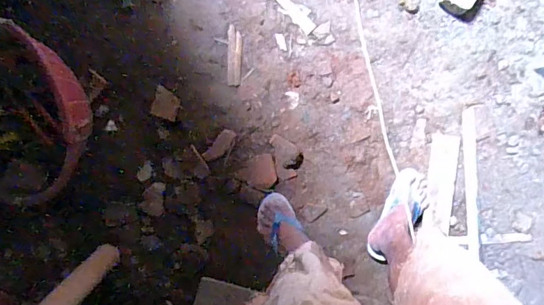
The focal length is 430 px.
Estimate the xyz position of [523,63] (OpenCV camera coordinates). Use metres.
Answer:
(0.653, -0.231, 1.106)

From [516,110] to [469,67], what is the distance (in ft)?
0.607

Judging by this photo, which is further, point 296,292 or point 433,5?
point 433,5

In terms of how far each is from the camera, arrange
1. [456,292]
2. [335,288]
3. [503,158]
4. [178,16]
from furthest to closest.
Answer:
[503,158] > [178,16] > [335,288] > [456,292]

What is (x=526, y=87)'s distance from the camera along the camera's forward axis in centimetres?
111.8

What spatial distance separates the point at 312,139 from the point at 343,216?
0.221 meters

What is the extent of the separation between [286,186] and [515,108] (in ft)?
2.099

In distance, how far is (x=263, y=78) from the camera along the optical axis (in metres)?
1.054

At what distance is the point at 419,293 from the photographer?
60.3 cm

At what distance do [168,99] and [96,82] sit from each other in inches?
6.62

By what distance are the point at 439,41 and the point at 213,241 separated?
76.2 centimetres

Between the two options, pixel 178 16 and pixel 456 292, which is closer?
pixel 456 292

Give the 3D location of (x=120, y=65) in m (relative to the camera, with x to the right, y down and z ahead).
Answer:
(-0.358, -0.205, 1.005)

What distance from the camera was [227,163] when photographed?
3.528ft

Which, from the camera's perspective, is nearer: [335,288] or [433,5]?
[335,288]

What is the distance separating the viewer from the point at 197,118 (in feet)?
3.457

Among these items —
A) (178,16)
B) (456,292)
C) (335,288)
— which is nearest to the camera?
(456,292)

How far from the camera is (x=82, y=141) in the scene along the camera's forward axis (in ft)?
3.023

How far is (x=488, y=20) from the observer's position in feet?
3.530

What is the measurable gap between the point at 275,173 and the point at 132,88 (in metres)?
0.405

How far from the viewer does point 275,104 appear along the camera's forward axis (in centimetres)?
105.8

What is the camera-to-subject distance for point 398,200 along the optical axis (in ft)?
3.499

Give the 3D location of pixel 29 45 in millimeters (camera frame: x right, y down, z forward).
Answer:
(-454, -200, 797)
